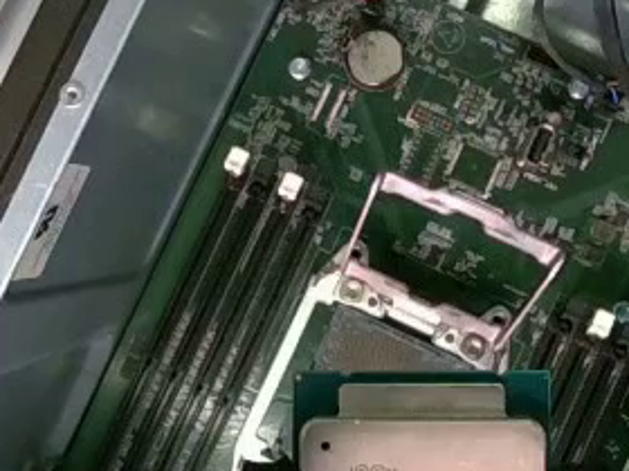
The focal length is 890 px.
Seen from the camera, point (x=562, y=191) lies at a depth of 31.1 cm.
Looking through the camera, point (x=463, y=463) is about 15.0 cm away.
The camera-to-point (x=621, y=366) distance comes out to 30.3 cm.
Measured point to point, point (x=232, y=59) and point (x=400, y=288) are 9.7 cm apart.
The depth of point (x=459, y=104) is 31.4 cm.
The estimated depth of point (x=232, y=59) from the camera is 30.2 cm.
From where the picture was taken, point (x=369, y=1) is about 30.8 cm away.
